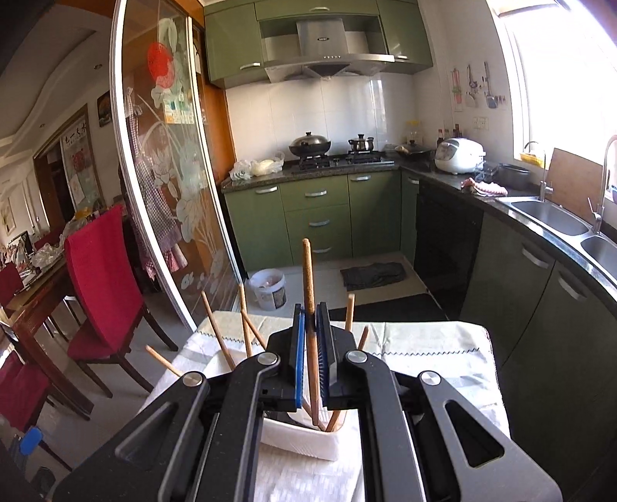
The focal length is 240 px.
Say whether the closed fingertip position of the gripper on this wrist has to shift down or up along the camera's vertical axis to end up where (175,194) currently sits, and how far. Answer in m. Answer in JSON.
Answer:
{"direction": "up", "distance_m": 0.327}

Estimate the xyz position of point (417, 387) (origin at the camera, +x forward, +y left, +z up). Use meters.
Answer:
(0.064, -0.037, -0.044)

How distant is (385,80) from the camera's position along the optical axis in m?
1.63

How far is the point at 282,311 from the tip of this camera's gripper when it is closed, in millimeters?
1493

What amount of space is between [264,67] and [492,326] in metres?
1.94

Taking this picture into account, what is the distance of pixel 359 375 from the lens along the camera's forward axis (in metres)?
0.07

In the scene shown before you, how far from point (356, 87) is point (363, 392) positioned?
2.25m

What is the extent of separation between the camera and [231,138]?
6.109 feet

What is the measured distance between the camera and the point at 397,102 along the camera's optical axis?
1734 mm

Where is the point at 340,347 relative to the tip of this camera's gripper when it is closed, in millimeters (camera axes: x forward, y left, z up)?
(-41, -12, 0)

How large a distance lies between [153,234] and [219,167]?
1.04 metres

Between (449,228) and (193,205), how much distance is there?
135.2cm

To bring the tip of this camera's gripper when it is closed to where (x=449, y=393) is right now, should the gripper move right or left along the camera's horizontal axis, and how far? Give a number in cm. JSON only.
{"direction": "right", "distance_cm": 4.4}

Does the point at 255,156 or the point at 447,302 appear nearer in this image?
the point at 447,302

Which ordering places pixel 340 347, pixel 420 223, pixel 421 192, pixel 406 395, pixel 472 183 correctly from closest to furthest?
pixel 406 395
pixel 340 347
pixel 472 183
pixel 421 192
pixel 420 223

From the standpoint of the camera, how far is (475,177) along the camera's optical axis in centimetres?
102.5

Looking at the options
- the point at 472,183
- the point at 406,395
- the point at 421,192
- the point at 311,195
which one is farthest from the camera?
the point at 311,195

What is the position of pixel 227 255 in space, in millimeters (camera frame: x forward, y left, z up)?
(1651, 567, 0)

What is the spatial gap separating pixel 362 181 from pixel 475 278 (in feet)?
3.27

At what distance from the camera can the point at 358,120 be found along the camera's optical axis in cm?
182.2

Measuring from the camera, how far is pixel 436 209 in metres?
1.14

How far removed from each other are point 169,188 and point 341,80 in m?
1.69

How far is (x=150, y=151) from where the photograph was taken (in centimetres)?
77.0

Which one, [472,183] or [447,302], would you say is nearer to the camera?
[472,183]

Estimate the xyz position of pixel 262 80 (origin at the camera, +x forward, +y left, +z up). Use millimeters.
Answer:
(1617, 381, 1494)

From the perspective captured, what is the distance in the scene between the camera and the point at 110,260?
816mm
